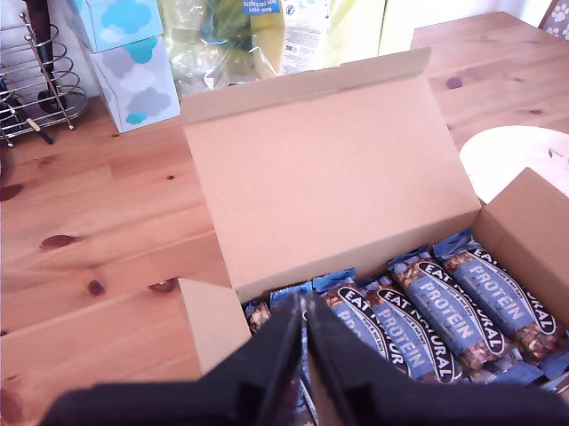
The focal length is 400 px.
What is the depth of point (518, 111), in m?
0.623
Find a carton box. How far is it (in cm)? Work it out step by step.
Location: (105, 24)
Endpoints: (69, 26), (161, 26)
Size in the image = 161 − 69 = 92 px
Real size ≈ 12.4 cm
Distance from the camera = focal length × real size ÷ size in the image = 400 × 12.4 ÷ 92 = 53.9 cm
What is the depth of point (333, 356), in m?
0.089
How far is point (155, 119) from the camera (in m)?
0.624
